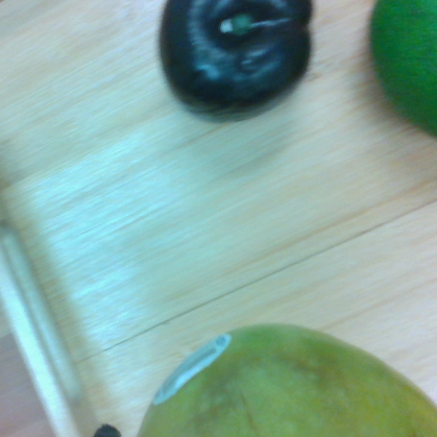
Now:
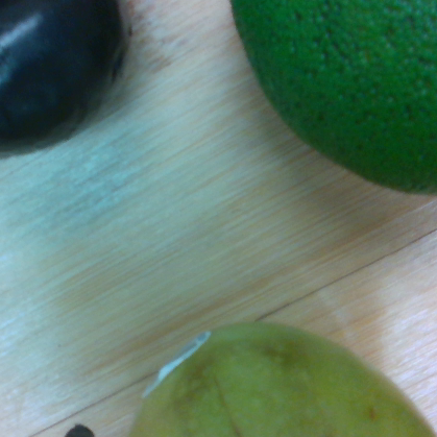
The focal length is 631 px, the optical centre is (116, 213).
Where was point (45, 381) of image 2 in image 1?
[225, 270]
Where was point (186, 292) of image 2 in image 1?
[319, 218]
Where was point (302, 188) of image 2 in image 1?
[398, 155]
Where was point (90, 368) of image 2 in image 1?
[254, 264]
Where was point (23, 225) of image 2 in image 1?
[217, 172]
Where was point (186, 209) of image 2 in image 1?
[322, 165]
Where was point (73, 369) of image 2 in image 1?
[243, 264]
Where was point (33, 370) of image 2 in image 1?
[218, 263]
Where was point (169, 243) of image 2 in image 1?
[310, 186]
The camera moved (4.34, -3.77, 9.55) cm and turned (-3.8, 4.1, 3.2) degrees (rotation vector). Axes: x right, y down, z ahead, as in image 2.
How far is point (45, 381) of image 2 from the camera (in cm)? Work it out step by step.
In image 1: (225, 270)
Lens distortion: small
With the camera's turn undone = (225, 270) rotated by (3.8, -4.1, -3.2) degrees = (181, 223)
Disparity in y = 223 - 381 = -158 px
Pixels from centre = 223 - 213 = 10 px
Depth = (focal length * move down - pixels from centre * move ahead) / disparity = (631 * (-3.77) - 10 * 9.55) / (-158) = (-2378.87 - 95.5) / (-158) = -2474.37 / (-158) = 15.7 cm
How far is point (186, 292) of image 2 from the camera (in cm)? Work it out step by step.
In image 1: (319, 218)
Lens distortion: small
With the camera's turn undone = (319, 218) rotated by (3.8, -4.1, -3.2) degrees = (269, 167)
Disparity in y = 167 - 292 = -125 px
Pixels from centre = 167 - 213 = -46 px
Depth = (focal length * move down - pixels from centre * move ahead) / disparity = (631 * (-3.77) - (-46) * 9.55) / (-125) = (-2378.87 - (-439.3)) / (-125) = -1939.57 / (-125) = 15.5 cm
